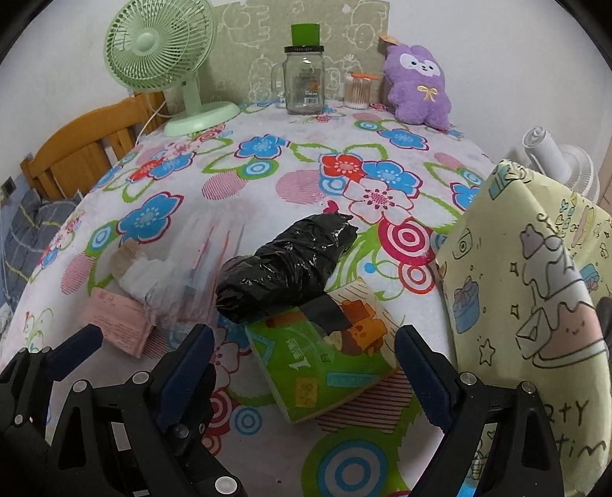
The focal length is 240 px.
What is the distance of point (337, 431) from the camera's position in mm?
98

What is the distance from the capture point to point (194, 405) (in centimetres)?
7.0

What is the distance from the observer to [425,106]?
0.36 m

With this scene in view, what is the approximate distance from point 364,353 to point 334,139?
29.9 cm

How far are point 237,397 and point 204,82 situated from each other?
644mm

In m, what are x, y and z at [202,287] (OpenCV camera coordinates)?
(-0.064, 0.023, 0.139)

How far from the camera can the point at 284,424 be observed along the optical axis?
0.10 metres

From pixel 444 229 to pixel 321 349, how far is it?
0.16 metres

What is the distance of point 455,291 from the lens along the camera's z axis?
0.415 feet

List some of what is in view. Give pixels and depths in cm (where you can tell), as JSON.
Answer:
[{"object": "yellow cartoon-print fabric bin", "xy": [522, 287]}, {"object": "green packet", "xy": [326, 365], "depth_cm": 10.1}]

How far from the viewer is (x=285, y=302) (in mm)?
121

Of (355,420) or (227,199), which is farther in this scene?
(227,199)

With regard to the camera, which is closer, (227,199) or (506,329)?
(506,329)

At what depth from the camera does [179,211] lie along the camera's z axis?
0.22 m

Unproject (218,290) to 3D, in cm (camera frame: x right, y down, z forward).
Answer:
(-4.6, 2.2, 12.1)

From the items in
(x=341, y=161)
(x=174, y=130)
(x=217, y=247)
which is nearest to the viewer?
(x=217, y=247)

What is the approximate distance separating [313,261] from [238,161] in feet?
0.68

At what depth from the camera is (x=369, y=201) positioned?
8.65 inches
